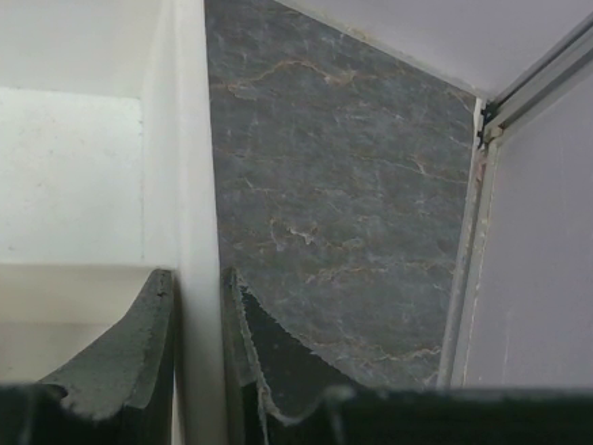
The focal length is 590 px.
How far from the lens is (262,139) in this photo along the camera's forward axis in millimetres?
487

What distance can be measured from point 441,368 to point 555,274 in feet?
0.358

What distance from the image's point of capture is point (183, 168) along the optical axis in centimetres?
14.8

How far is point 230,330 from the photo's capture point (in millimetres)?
105

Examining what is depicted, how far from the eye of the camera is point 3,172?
0.186 metres

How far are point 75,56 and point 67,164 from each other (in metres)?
0.037

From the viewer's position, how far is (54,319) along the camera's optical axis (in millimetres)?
170

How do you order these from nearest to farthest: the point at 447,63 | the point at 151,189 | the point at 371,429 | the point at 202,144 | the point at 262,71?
the point at 371,429
the point at 202,144
the point at 151,189
the point at 262,71
the point at 447,63

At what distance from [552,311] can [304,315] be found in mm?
177

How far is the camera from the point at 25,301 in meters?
0.162

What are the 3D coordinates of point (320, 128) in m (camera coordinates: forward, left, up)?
(0.513, -0.019, 0.081)

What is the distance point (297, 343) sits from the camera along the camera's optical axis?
96mm

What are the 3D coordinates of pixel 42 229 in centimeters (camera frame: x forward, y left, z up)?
(18.5, 8.4, -0.3)

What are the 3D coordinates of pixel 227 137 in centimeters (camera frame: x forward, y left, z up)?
(47.5, 5.7, 6.9)

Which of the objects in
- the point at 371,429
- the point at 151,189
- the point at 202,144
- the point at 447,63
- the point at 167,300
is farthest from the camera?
the point at 447,63

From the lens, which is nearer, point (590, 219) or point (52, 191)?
point (52, 191)

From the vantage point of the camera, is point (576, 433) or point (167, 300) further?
point (167, 300)

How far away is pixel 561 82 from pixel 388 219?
0.210 metres

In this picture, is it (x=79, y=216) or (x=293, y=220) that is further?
(x=293, y=220)

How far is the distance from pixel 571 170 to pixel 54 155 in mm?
433

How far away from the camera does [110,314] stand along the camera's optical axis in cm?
17.4

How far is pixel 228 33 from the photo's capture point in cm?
52.2

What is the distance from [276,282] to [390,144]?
176 millimetres
